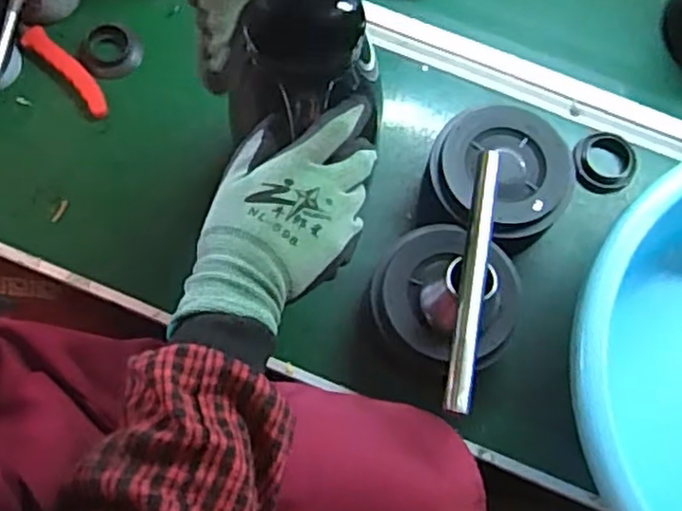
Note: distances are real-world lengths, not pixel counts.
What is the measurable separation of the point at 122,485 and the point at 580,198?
494 mm

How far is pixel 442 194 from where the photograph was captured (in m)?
0.588

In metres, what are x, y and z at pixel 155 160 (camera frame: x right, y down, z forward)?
(-0.174, -0.090, 0.648)

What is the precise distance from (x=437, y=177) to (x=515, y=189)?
0.067m

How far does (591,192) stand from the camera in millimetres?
656

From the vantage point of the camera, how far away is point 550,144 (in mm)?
599

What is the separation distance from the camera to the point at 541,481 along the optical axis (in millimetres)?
580

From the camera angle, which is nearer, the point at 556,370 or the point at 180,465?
the point at 180,465

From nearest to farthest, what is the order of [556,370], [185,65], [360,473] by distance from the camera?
[360,473]
[556,370]
[185,65]

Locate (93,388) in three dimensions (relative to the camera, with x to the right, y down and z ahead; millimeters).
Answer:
(-175, 94, 488)

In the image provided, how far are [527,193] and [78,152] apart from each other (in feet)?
1.350

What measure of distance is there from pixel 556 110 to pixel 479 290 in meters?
0.274

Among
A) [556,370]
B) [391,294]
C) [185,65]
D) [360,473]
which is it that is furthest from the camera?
[185,65]

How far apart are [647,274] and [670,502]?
195 millimetres

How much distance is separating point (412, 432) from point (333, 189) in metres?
0.192

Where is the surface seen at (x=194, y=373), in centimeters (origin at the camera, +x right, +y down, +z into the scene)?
(-7.5, 6.0, 35.3)

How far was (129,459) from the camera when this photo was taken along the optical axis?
13.04 inches

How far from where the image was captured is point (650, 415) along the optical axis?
0.600 meters

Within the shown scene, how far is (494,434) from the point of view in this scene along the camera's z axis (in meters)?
0.593

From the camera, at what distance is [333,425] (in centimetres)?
50.3

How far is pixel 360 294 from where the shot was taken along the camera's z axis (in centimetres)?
62.4

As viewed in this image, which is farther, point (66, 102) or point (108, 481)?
point (66, 102)

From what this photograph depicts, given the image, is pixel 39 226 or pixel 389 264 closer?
pixel 389 264
